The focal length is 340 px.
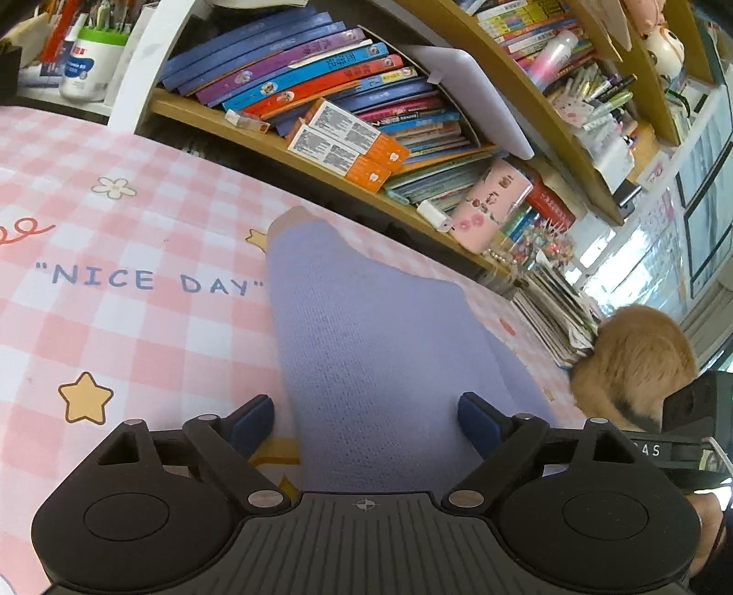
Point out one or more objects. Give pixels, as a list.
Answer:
- lilac fleece garment (385,348)

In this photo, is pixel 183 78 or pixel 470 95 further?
pixel 470 95

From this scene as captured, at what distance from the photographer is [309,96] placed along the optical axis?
1.243ft

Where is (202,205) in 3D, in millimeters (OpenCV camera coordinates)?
(-139, -94, 255)

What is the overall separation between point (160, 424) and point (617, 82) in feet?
2.42

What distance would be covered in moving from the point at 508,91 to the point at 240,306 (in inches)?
20.80

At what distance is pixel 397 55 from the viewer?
1.218ft

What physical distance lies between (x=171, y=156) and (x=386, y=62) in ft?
1.00

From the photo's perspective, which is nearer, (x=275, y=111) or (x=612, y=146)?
(x=275, y=111)

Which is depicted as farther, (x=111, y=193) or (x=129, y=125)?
(x=129, y=125)

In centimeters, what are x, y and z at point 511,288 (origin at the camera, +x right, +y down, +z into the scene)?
(29.0, -5.5, 64.6)

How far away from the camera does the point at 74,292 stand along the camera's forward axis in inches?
4.97

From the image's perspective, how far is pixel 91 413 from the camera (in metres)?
0.10

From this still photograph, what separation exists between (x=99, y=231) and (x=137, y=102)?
0.21 meters

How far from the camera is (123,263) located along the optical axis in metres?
0.16

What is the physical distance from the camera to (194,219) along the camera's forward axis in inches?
9.17

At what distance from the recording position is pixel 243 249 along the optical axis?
24.4cm

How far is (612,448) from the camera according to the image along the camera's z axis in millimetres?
72
